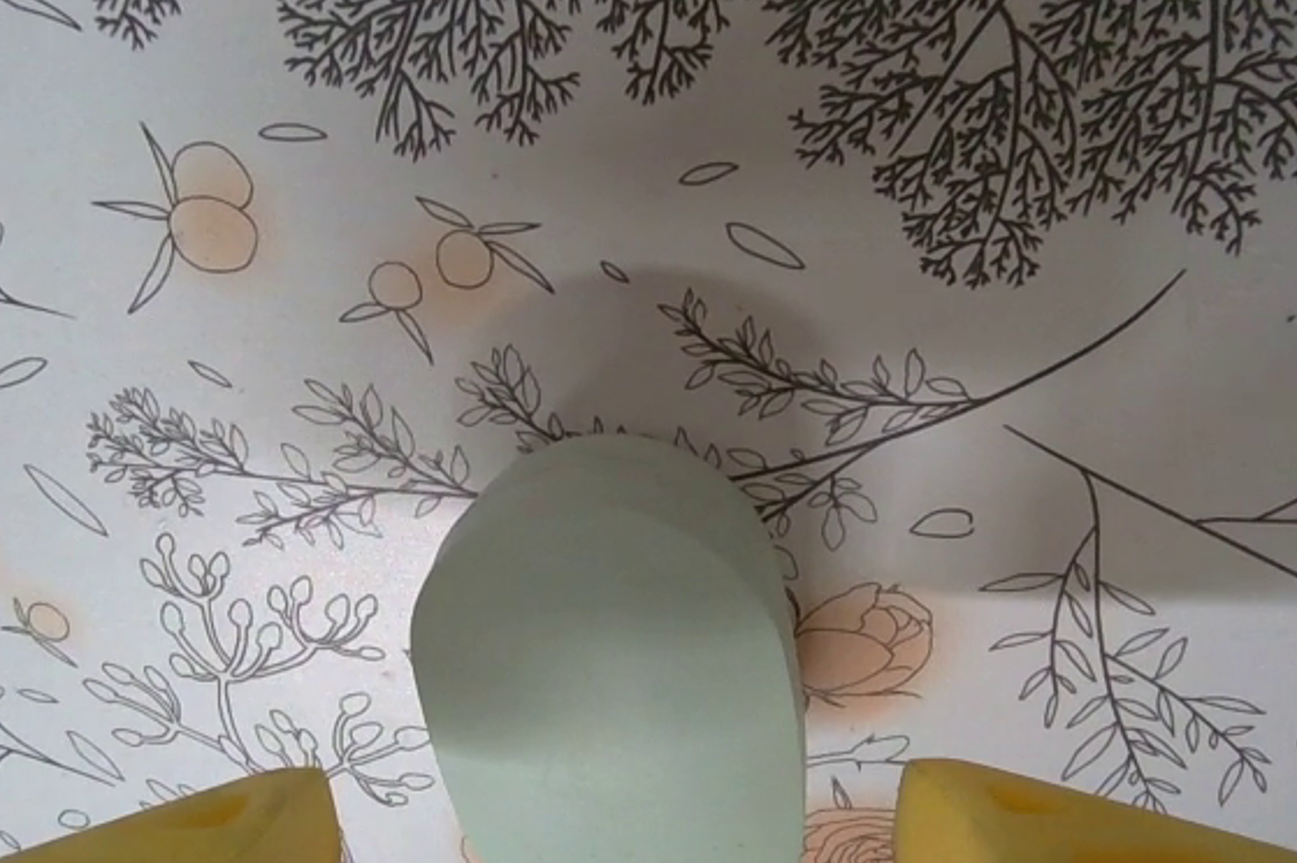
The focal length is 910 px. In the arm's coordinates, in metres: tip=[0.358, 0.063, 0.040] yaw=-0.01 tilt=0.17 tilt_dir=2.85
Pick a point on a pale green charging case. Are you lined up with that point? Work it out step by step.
Pale green charging case: at (611, 683)
Going straight down, the gripper lands at: (619, 793)
Offset right in the image ≈ 0.000 m
Offset up in the image ≈ 0.014 m
Image right, in the arm's axes = (cos(yaw), sin(yaw)) = (cos(-0.01), sin(-0.01)) = (1.000, -0.010)
Image up, in the arm's axes = (-sin(yaw), cos(yaw)) = (0.010, 1.000)
Move = offset right × image right + offset up × image up = 0.000 × (1.000, -0.010) + 0.014 × (0.010, 1.000) = (0.000, 0.014) m
New position = tip + move = (0.358, 0.063) + (0.000, 0.014) = (0.358, 0.077) m
Distance to move = √(0.000² + 0.014²) = 0.014 m
Lined up (within 0.02 m)? 0.014 < 0.02, so yes
